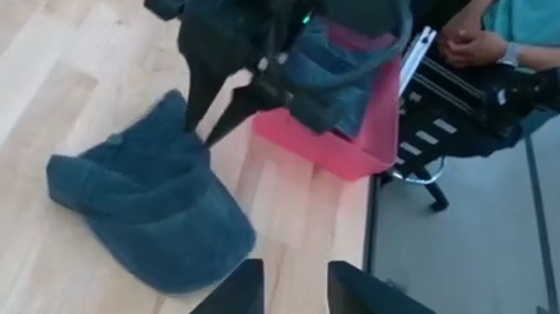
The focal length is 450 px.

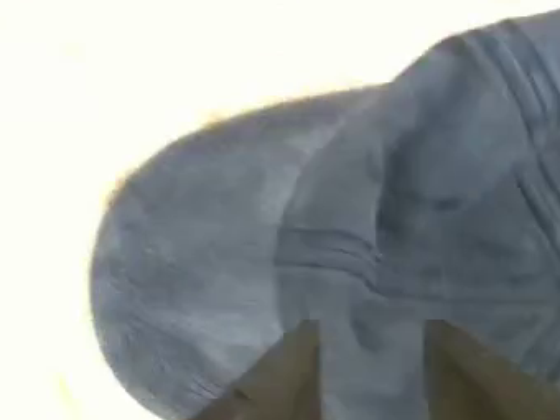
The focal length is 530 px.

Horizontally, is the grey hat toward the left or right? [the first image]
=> left
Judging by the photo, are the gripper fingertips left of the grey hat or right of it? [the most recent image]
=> left
